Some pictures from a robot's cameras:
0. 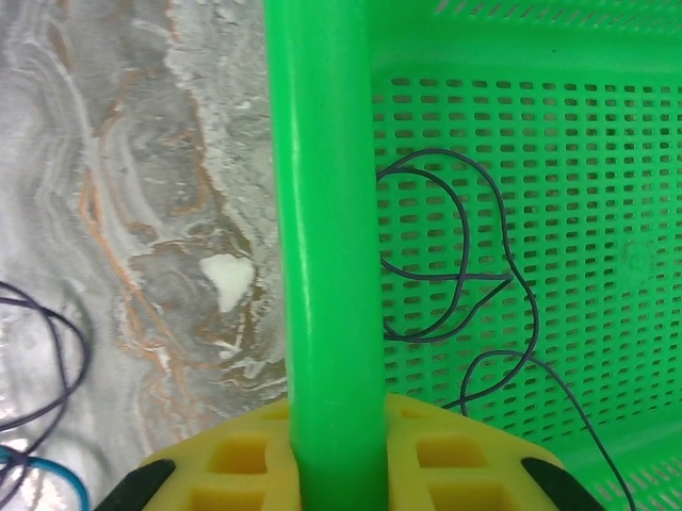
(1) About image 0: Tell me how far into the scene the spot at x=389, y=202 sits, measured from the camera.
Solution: The z-distance from the camera to the spot at x=389, y=202 is 16.4 cm.
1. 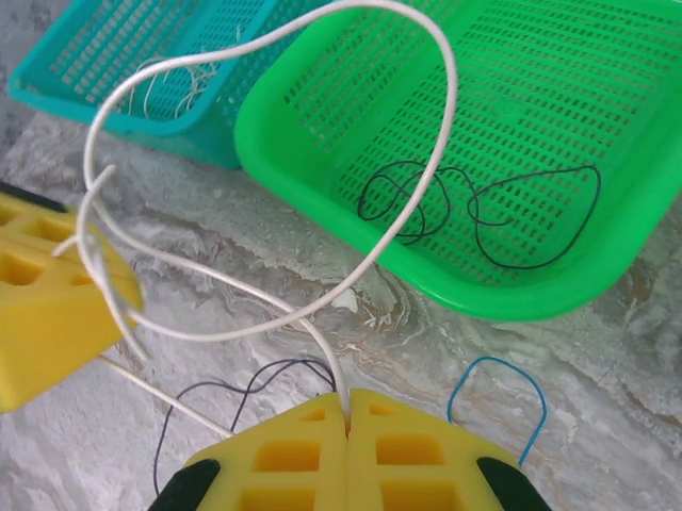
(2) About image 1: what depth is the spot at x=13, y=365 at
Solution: The distance between the lens and the spot at x=13, y=365 is 9.7 cm.
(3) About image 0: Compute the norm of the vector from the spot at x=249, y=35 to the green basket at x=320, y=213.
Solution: distance from the spot at x=249, y=35 to the green basket at x=320, y=213 is roughly 12.3 cm
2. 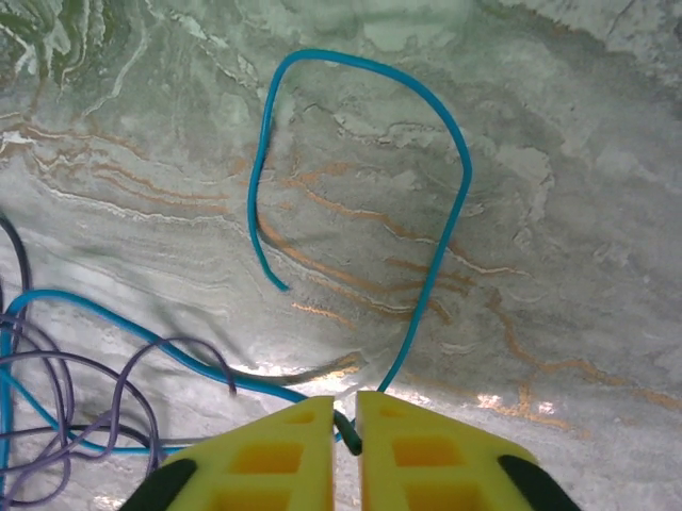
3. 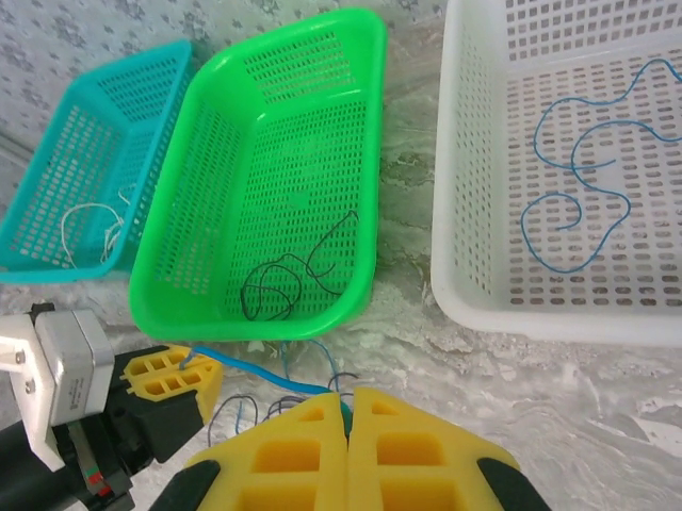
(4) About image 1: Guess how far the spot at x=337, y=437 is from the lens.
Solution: The camera is separated from the spot at x=337, y=437 by 7.1 cm.
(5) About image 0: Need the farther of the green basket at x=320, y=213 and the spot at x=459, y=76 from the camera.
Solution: Of the two, the green basket at x=320, y=213 and the spot at x=459, y=76, the farther is the spot at x=459, y=76.
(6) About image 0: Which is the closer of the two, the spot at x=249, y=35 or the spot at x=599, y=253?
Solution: Comparing the spot at x=249, y=35 with the spot at x=599, y=253, the nearer to the camera is the spot at x=249, y=35.
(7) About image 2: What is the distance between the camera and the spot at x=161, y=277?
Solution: The camera sees the spot at x=161, y=277 at a depth of 12.1 cm.
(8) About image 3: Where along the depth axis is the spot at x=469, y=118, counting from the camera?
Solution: The spot at x=469, y=118 appears at a camera distance of 37.2 cm.
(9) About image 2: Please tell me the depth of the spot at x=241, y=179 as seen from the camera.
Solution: The camera sees the spot at x=241, y=179 at a depth of 11.1 cm.
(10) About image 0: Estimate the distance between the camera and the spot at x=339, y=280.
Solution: Relative to the camera, the spot at x=339, y=280 sits at a depth of 6.1 cm.
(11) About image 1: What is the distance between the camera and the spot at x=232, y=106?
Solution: The spot at x=232, y=106 is at a depth of 33.8 cm.
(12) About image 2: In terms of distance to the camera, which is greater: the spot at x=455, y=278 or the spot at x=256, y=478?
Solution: Of the two, the spot at x=455, y=278 and the spot at x=256, y=478, the farther is the spot at x=455, y=278.
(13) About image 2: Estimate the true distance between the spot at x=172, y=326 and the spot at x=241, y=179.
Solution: The spot at x=241, y=179 lies at a distance from the spot at x=172, y=326 of about 5.0 cm.
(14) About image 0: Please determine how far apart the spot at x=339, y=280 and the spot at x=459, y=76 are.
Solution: The spot at x=339, y=280 and the spot at x=459, y=76 are 14.1 cm apart.
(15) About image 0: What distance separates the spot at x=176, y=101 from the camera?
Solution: Relative to the camera, the spot at x=176, y=101 sits at a depth of 14.6 cm.
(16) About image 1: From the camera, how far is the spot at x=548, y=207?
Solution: The camera is separated from the spot at x=548, y=207 by 30.1 cm.
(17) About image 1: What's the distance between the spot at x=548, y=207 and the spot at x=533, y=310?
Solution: distance from the spot at x=548, y=207 to the spot at x=533, y=310 is roughly 14.1 cm
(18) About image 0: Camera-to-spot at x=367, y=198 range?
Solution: Looking through the camera, the spot at x=367, y=198 is about 6.4 cm away.
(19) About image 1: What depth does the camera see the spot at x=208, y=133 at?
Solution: Relative to the camera, the spot at x=208, y=133 sits at a depth of 32.4 cm.
